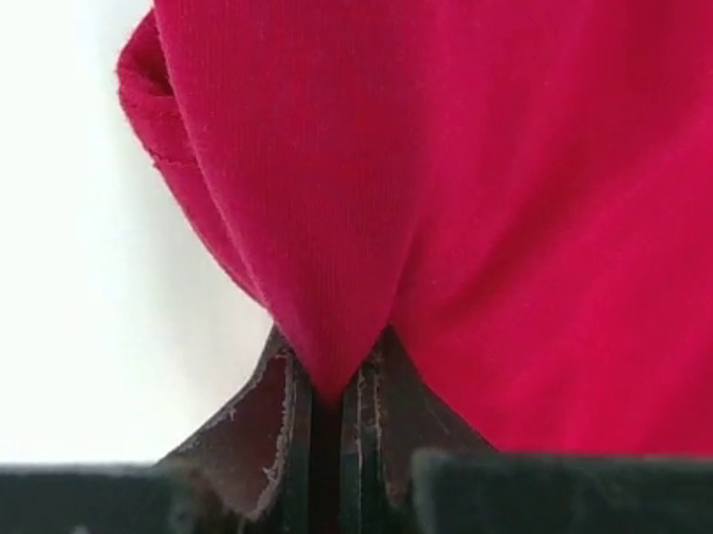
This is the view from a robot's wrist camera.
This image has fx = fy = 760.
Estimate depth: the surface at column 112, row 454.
about 0.262 m
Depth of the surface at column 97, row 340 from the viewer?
about 0.254 m
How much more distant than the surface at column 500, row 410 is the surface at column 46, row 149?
about 0.041 m
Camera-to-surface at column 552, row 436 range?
about 0.208 m
